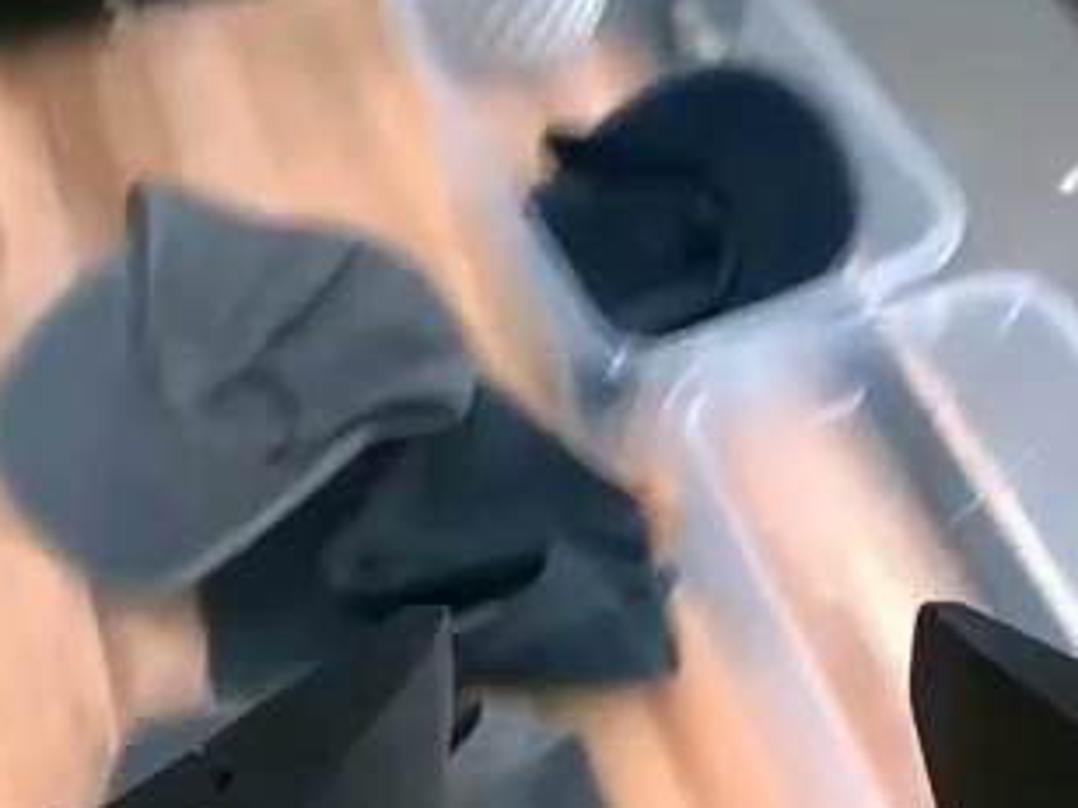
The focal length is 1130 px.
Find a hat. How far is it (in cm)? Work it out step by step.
Pixel: (250, 348)
Edge pixels: (6, 482), (382, 253)
Size in the image = √((382 - 6)² + (482 - 253)²) = 440 px
Real size ≈ 21.9 cm
Distance from the camera = focal length · real size / size in the image = 1130 · 21.9 / 440 = 56.2 cm
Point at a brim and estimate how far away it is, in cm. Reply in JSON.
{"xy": [141, 505], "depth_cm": 54.1}
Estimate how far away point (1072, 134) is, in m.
1.931
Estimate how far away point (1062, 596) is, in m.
0.550
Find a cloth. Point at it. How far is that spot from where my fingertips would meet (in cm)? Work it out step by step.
Where the fingertips would meet: at (705, 643), depth ≈ 10.9 cm
Cloth: at (694, 201), depth ≈ 58.3 cm
Ahead = object depth - fingertip depth = 58.3 - 10.9 = 47.4 cm
Right of the fingertips ≈ 4.0 cm
Down from the fingertips ≈ -14.7 cm
Distance = √(ahead² + right² + down²) = √(47.4² + 4.0² + (-14.7)²) = 49.8 cm
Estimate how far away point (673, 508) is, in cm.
58.3
